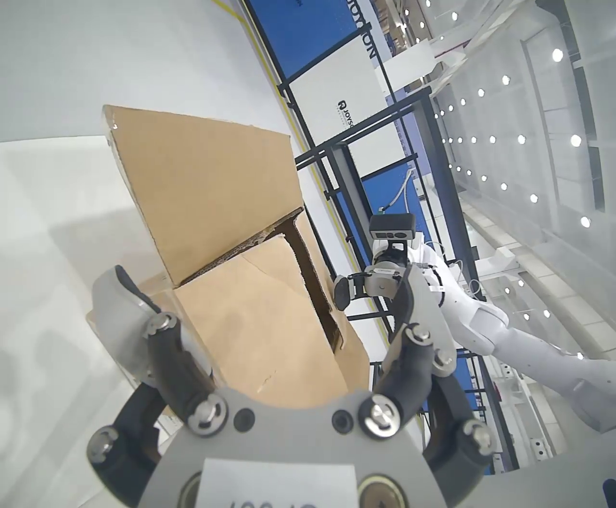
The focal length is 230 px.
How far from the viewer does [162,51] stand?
130.3 centimetres

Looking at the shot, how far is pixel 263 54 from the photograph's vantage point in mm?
2592

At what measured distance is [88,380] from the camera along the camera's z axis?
220 mm

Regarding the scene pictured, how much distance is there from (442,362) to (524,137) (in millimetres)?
5833

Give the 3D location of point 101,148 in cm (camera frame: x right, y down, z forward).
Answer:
(-25.7, -14.6, 29.1)

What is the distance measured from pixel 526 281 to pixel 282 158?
20.515ft

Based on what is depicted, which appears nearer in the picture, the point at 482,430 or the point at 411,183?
the point at 482,430

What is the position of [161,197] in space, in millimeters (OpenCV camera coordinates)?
(-90, -41, 155)

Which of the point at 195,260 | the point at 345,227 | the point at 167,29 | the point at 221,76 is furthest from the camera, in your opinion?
the point at 345,227

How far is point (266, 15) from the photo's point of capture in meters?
2.439

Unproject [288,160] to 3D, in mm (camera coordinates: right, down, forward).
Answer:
(-9, -156, 367)

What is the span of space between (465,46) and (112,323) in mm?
5842

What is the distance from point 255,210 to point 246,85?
7.989 feet

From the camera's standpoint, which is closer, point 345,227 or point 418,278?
point 418,278

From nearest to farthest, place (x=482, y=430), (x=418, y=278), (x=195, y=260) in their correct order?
1. (x=482, y=430)
2. (x=418, y=278)
3. (x=195, y=260)

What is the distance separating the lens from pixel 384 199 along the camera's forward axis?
291.9 cm

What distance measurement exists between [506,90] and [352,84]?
3.479 metres

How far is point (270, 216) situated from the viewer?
29.8 centimetres

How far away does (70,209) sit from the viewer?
0.806 feet

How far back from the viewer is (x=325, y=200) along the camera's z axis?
10.335 feet

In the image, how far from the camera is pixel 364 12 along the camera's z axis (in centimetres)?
224.8

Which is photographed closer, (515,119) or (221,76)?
(221,76)

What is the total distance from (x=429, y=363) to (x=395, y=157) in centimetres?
310.6
